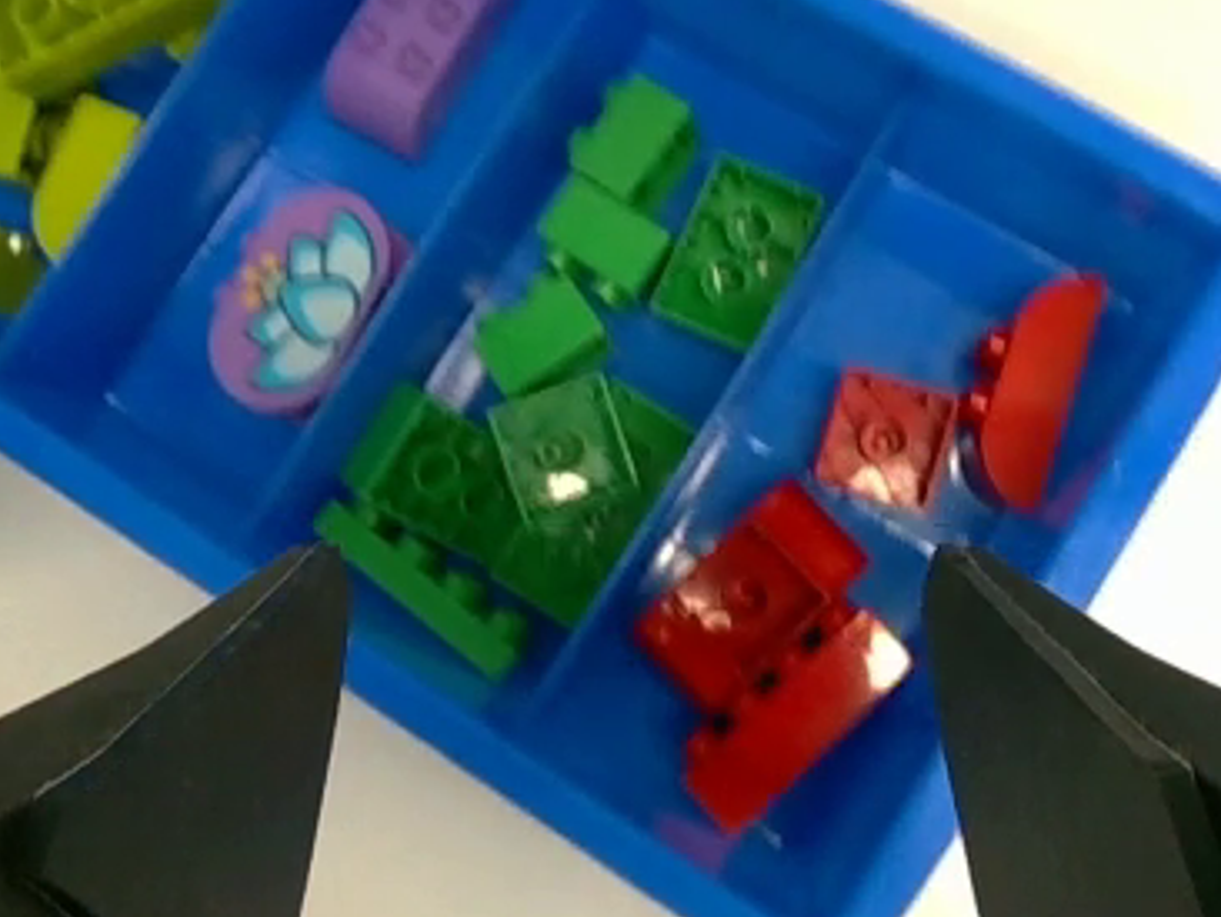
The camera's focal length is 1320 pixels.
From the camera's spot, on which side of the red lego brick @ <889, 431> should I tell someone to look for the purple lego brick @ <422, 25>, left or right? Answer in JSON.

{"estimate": "left"}

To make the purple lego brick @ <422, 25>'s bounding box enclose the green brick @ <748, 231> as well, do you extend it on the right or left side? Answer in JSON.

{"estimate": "right"}

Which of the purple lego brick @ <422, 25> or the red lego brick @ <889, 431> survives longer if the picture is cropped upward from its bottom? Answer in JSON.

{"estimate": "the purple lego brick"}

